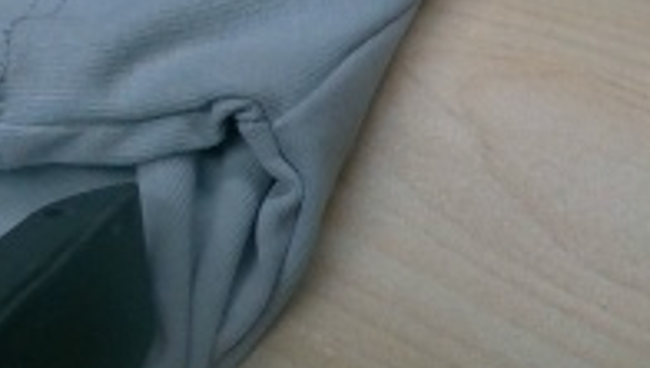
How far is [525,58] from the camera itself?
0.383ft

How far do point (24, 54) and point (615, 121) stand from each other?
86mm

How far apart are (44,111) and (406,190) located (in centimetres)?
5.0

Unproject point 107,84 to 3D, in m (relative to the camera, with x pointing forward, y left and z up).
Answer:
(0.096, 0.027, 0.013)

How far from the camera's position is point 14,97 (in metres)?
0.10

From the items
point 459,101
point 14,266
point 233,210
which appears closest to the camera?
point 14,266

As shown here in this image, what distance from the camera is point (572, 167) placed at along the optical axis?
0.353ft

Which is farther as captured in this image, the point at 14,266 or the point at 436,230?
the point at 436,230

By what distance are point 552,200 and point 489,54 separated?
1.10 inches

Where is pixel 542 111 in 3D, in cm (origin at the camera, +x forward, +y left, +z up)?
(11.2, -3.5, 1.2)

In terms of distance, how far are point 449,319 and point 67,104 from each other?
5.7 cm

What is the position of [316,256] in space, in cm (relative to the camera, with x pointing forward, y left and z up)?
(9.9, 0.1, -1.0)

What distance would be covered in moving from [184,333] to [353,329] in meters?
0.02

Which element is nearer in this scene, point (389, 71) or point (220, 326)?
point (220, 326)

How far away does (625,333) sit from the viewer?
3.77 inches

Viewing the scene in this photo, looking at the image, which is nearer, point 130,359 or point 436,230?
point 130,359

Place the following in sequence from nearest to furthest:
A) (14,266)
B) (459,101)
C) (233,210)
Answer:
(14,266) < (233,210) < (459,101)

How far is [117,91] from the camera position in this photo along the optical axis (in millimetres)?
95

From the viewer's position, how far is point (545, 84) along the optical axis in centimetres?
11.4

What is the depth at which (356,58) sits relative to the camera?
0.10 meters

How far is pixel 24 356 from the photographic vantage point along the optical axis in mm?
67

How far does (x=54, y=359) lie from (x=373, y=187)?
53 mm

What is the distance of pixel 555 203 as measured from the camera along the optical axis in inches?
4.14
